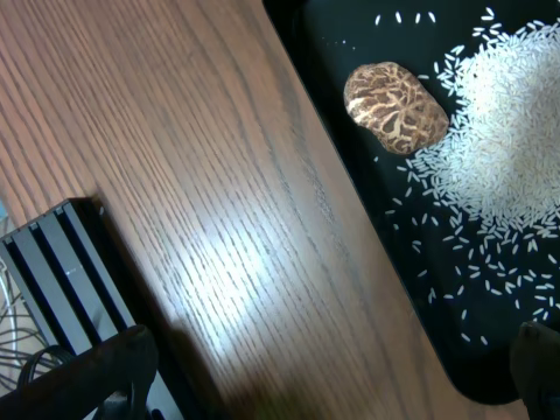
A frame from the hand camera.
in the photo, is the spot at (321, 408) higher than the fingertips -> no
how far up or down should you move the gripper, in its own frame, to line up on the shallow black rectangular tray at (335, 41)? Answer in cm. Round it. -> 6 cm up
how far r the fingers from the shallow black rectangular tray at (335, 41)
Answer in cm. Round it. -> roughly 20 cm
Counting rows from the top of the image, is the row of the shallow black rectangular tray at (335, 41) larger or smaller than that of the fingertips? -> smaller
